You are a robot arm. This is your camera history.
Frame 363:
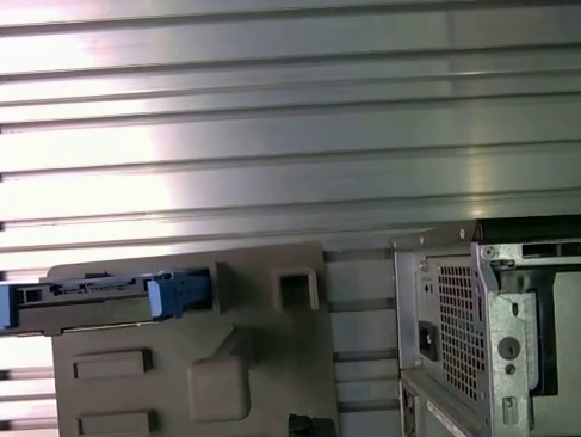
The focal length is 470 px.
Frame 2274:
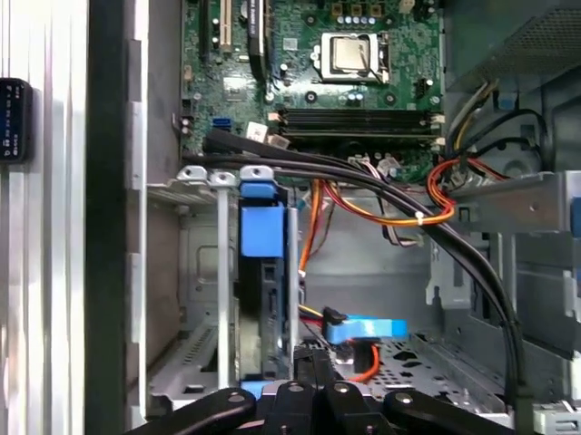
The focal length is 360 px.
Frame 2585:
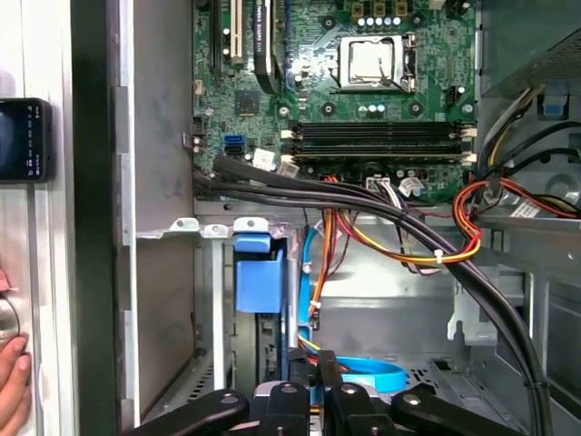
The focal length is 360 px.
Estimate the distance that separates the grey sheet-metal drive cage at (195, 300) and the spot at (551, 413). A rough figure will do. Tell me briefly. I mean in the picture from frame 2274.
roughly 27 centimetres
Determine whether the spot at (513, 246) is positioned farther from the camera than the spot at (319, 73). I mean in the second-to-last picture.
No.
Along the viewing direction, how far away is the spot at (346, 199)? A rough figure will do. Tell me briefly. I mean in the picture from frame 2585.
Close to 25 centimetres.
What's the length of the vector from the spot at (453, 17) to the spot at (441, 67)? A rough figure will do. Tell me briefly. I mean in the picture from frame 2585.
About 4 centimetres.
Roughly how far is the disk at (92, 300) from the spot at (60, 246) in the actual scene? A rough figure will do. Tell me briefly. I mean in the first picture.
Straight line: 18 centimetres.
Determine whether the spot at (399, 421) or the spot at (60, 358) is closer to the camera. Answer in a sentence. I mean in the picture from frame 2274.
I'd say the spot at (399, 421).
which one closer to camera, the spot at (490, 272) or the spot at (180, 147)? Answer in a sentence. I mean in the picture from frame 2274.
The spot at (490, 272) is closer to the camera.
